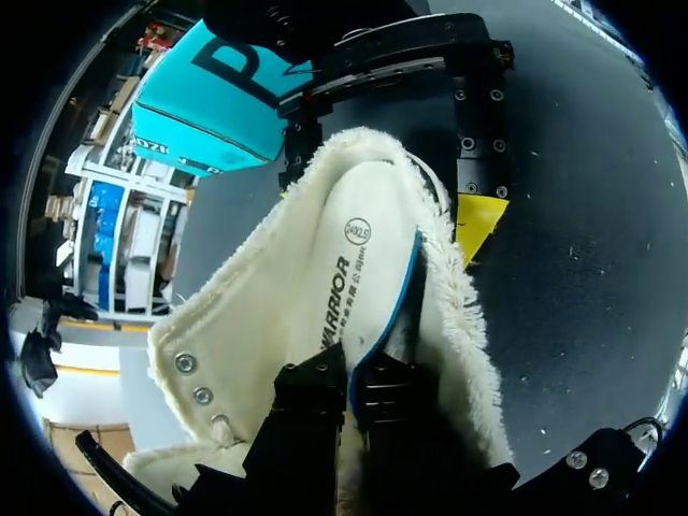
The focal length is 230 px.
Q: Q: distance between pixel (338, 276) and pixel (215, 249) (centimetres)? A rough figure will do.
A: 22
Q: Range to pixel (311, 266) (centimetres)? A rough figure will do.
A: 10
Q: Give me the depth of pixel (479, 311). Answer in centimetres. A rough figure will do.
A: 9
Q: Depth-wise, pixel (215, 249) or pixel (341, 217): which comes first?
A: pixel (341, 217)
